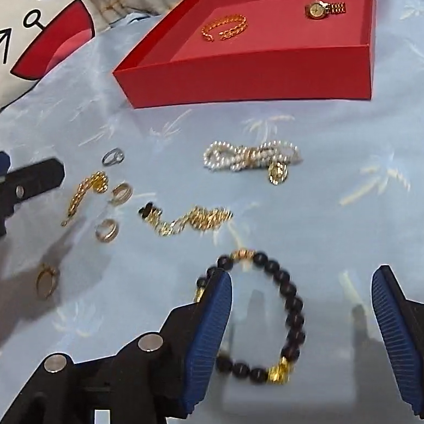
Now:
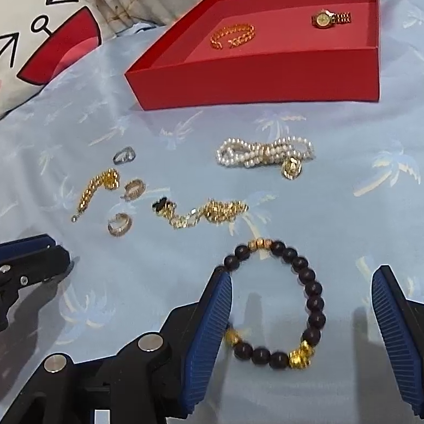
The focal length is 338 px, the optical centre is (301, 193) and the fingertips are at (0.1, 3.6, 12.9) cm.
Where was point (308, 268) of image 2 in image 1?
[289, 282]
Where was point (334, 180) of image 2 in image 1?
[320, 187]
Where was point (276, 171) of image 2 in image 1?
[262, 175]
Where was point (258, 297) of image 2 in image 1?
[239, 310]
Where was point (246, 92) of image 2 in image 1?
[236, 89]
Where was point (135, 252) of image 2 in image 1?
[121, 260]
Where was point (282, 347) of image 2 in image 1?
[262, 363]
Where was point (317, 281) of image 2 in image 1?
[297, 297]
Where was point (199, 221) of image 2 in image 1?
[184, 229]
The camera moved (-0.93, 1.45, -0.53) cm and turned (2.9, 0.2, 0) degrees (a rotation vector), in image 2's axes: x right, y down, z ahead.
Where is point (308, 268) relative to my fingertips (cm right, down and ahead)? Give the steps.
In image 1: (289, 282)
Lens distortion: small
With the camera's turn undone = (289, 282) rotated by (-2.9, -0.2, 0) degrees = (288, 301)
Shift in y = 301 − 268 = 33 px
Pixels from centre = 301 − 193 = 108 px
Depth = (focal length × move down − pixels from centre × move ahead) / shift = (338 × 1.45 − 108 × (-0.53)) / 33 = (490.1 − (-57.24)) / 33 = 547.34 / 33 = 16.6 cm
Right of the camera = (x − centre x) × depth / focal length = (308 − 301) × 16.6 / 338 = 0.3 cm
Down from the camera = (y − centre y) × depth / focal length = (268 − 193) × 16.6 / 338 = 3.7 cm
Offset = (right, down, depth) − fingertips = (0.3, 3.7, 16.6) − (0.1, 3.6, 12.9) = (0.2, 0.1, 3.7) cm
Between the fingers? no
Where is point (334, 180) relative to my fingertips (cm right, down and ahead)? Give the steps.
In image 1: (320, 187)
Lens distortion: small
With the camera's turn undone = (320, 187) rotated by (-2.9, -0.2, 0) degrees = (319, 204)
Shift in y = 204 − 180 = 24 px
Pixels from centre = 204 − 193 = 11 px
Depth = (focal length × move down − pixels from centre × move ahead) / shift = (338 × 1.45 − 11 × (-0.53)) / 24 = (490.1 − (-5.83)) / 24 = 495.93 / 24 = 20.7 cm
Right of the camera = (x − centre x) × depth / focal length = (334 − 301) × 20.7 / 338 = 2.0 cm
Down from the camera = (y − centre y) × depth / focal length = (180 − 193) × 20.7 / 338 = -0.8 cm
Offset = (right, down, depth) − fingertips = (2.0, -0.8, 20.7) − (0.1, 3.6, 12.9) = (1.9, -4.4, 7.8) cm
Between the fingers? no
